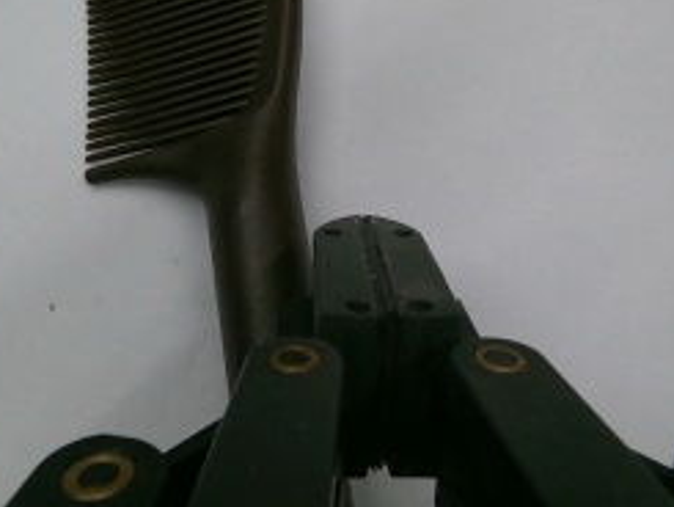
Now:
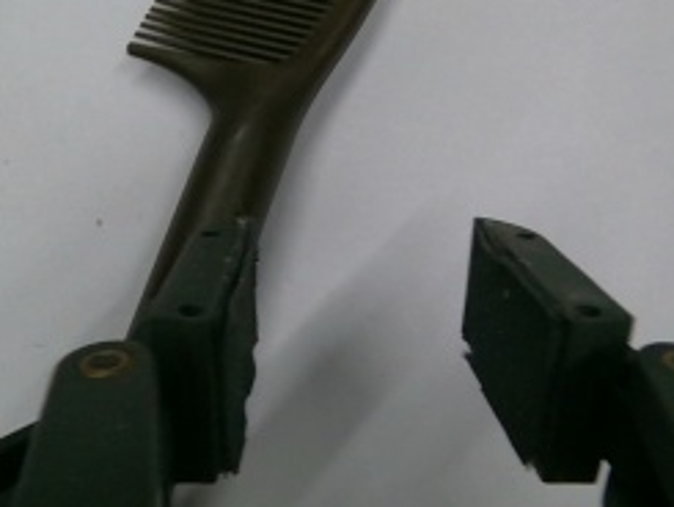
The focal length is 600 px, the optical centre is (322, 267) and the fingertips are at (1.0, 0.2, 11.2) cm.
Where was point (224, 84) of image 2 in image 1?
[200, 160]
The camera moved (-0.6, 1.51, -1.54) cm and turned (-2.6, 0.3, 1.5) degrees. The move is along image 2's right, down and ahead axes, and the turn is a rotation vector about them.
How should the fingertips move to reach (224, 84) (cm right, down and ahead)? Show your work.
In image 1: (200, 160)
Lens distortion: small
With the camera's turn undone = (200, 160) rotated by (2.6, -0.3, -1.5) degrees = (192, 135)
Shift in y = 135 − 84 = 51 px
Pixels from centre = 135 − 267 = -132 px
Depth = (focal length × move down − pixels from centre × move ahead) ÷ shift = (600 × 1.51 − (-132) × (-1.54)) ÷ 51 = (906 − 203.28) ÷ 51 = 702.72 ÷ 51 = 13.8 cm
Right of the camera = (x − centre x) × depth ÷ focal length = (224 − 322) × 13.8 ÷ 600 = -2.3 cm
Down from the camera = (y − centre y) × depth ÷ focal length = (84 − 267) × 13.8 ÷ 600 = -4.2 cm
Offset = (right, down, depth) − fingertips = (-2.3, -4.2, 13.8) − (1.0, 0.2, 11.2) = (-3.3, -4.4, 2.6) cm
Between the fingers? no
